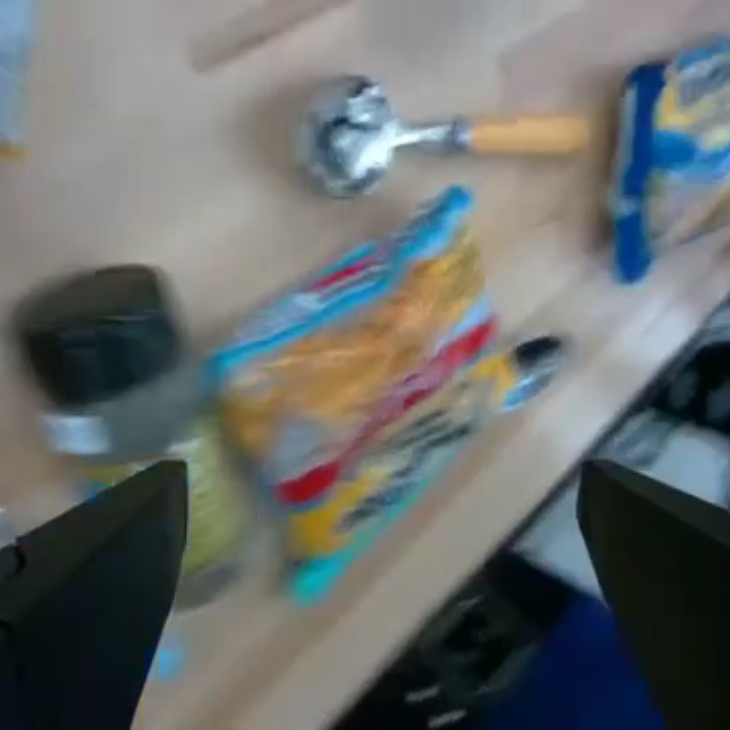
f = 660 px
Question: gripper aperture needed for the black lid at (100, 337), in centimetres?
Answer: 3.8 cm

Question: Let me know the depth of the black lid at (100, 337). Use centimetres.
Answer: 16.6 cm

